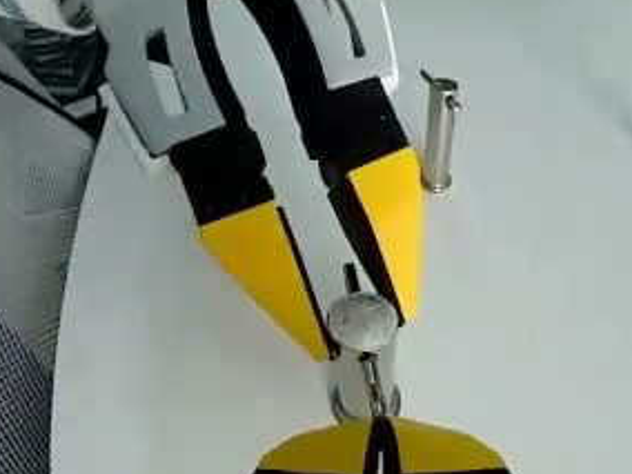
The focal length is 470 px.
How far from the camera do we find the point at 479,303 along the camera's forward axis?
0.662 feet

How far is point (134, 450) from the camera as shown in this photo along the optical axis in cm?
17.0

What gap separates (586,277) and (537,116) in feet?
0.458

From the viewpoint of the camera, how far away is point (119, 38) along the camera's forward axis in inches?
4.49

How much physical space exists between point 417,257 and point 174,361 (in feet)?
0.405

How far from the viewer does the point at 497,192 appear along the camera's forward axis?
247 mm

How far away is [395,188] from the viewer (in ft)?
0.417

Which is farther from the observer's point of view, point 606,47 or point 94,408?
point 606,47

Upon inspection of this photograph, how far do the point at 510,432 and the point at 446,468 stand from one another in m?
0.094

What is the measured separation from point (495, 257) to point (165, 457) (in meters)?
0.174

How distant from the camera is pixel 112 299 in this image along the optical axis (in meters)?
0.224

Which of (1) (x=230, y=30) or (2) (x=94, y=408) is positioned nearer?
(2) (x=94, y=408)

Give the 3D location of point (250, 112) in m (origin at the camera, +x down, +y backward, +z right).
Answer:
(-0.088, -0.324, -0.047)

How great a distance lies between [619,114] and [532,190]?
0.129m

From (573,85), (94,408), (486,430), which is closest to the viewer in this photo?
(486,430)

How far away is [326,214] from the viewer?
24.9cm

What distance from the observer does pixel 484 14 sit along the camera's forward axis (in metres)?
0.422

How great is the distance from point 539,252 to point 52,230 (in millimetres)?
285

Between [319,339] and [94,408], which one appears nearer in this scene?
[319,339]

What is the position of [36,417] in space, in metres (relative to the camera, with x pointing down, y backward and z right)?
(0.096, -0.205, -0.149)

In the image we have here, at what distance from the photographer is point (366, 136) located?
125 millimetres

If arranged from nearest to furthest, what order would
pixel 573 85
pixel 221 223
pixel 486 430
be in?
pixel 221 223, pixel 486 430, pixel 573 85

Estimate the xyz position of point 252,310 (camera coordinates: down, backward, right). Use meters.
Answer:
(0.034, -0.213, -0.029)
